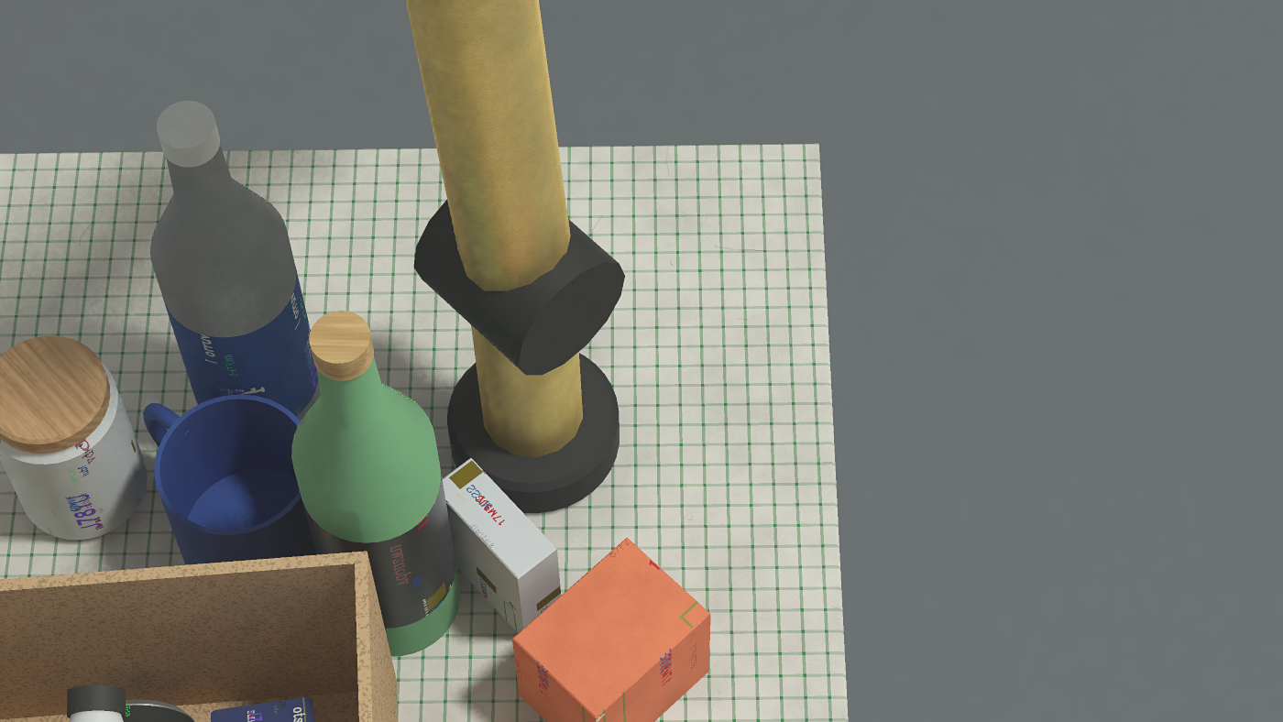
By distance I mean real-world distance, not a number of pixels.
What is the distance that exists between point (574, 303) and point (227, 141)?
1.488m

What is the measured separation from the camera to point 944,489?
260.1cm

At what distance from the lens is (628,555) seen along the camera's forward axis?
4.816ft

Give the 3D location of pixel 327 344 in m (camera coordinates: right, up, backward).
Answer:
(-0.153, 0.008, -1.283)

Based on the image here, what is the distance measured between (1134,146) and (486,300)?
5.070ft

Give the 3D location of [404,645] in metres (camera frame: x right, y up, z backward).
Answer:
(-0.136, -0.164, -1.516)

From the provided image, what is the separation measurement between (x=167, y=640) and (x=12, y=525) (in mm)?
190

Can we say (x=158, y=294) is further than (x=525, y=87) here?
Yes

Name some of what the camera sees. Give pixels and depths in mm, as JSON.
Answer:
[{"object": "jar", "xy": [68, 439], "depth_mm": 1467}, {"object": "mug", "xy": [230, 479], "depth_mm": 1582}]

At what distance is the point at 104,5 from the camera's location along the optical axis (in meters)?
2.912

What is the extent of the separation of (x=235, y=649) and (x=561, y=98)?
4.816ft

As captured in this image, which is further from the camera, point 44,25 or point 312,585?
point 44,25

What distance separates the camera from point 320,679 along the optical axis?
58.83 inches

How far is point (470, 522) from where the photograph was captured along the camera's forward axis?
58.08 inches

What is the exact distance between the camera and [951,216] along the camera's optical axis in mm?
2762

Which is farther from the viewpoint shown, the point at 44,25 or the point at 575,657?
the point at 44,25

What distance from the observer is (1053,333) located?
2.689 meters

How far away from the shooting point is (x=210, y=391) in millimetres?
1524
